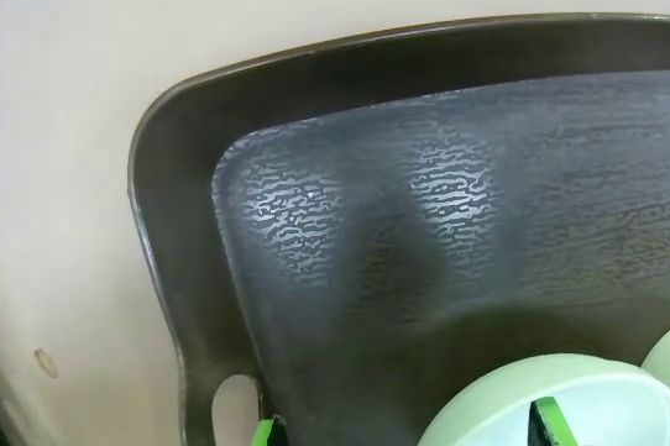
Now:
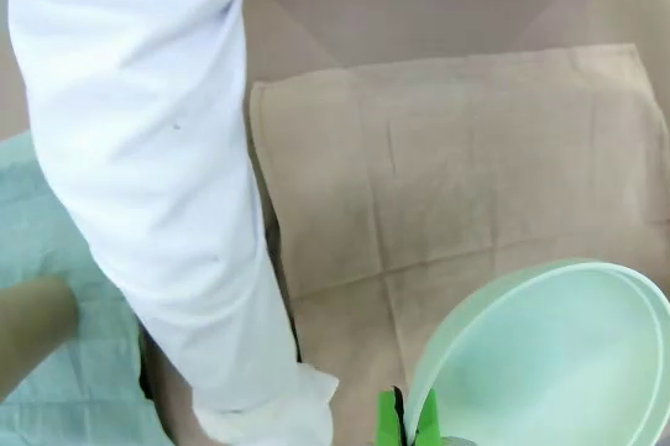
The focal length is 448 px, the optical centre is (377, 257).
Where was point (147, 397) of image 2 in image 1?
out of view
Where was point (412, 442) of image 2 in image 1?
on the gripper
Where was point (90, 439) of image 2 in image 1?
out of view
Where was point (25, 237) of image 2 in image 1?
out of view
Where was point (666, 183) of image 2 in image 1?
out of view
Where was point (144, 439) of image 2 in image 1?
out of view
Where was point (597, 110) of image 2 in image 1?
out of view
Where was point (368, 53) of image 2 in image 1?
out of view
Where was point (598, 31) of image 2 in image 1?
out of view
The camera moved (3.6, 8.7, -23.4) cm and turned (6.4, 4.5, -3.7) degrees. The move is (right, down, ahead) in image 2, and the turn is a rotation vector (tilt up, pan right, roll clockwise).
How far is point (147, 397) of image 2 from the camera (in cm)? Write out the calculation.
Same point in image 1: out of view, so can't triangulate
Depth ≈ 36.2 cm
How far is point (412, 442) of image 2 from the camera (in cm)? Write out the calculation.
Same point in image 1: it moves with the camera, so can't triangulate
Depth ≈ 11.9 cm
